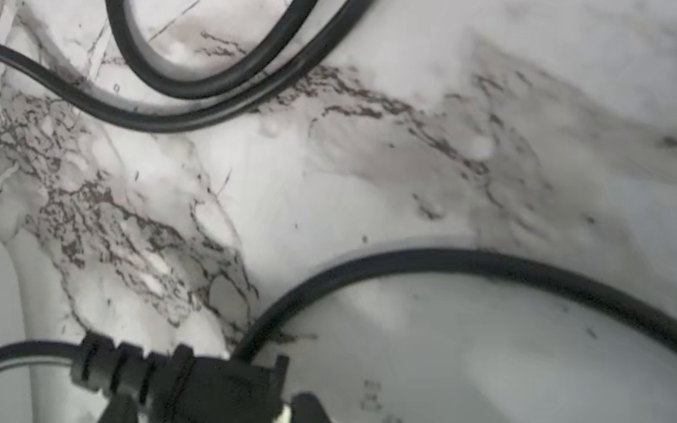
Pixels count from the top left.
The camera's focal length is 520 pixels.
Guess how far pixel (539, 330) is from the lens. [centimeters] Answer: 11.4 cm.
Does pixel (648, 337) fall at a range of less than 7 cm from the camera? Answer: Nope.
i need the depth for pixel (674, 139)
[centimeters] Answer: 10.9 cm.
Need depth of pixel (276, 327) from the camera. [centimeters] Answer: 12.4 cm.
